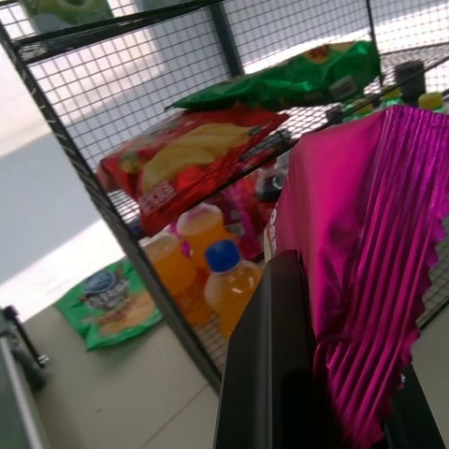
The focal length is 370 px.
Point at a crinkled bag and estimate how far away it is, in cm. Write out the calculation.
Position in the image: (363, 206)
Edges: (317, 381), (387, 109)
Apparent span = √((387 − 317)² + (381 − 109)²) = 281 px
Actual span ≈ 5.0 cm
Distance = focal length × actual span / apparent span = 370 × 5.0 / 281 = 6.6 cm
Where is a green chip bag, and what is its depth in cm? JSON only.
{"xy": [327, 74], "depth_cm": 31.9}
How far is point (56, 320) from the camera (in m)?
0.59
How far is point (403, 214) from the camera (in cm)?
6.0
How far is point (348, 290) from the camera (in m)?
0.06
